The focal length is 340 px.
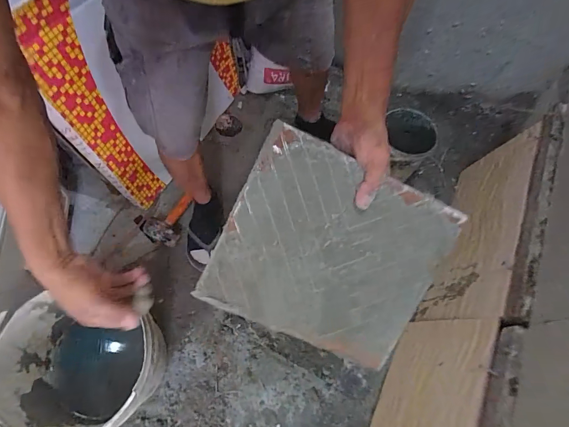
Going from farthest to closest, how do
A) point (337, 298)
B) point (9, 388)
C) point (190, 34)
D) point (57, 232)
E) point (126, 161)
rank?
point (126, 161)
point (9, 388)
point (190, 34)
point (337, 298)
point (57, 232)

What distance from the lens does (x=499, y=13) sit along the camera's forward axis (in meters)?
1.21

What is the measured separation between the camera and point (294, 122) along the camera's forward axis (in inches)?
53.13

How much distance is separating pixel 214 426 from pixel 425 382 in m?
0.53

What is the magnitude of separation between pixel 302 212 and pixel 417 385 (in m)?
0.65

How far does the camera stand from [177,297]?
982 millimetres

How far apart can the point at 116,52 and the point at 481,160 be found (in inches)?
47.95

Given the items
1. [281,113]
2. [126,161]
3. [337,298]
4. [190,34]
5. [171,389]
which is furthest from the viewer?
[281,113]

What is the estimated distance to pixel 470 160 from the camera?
4.797 ft

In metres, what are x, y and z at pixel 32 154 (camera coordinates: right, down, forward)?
(-0.293, -0.069, 0.369)

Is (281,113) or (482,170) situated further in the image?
(281,113)

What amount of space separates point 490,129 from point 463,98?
163 mm

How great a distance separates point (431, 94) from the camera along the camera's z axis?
1523mm

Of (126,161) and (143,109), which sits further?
(126,161)

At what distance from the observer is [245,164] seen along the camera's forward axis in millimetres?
1306

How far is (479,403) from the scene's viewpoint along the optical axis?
71.0cm

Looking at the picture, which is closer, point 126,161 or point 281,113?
point 126,161

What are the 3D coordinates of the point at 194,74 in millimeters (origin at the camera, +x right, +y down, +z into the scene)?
(-164, -252, 605)

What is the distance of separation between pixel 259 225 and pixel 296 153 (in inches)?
4.06

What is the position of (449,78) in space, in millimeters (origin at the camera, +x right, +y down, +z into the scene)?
(669, -554, 1489)

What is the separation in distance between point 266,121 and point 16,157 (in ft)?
3.58

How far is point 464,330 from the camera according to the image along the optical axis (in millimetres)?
850

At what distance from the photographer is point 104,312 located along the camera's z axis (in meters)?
0.42
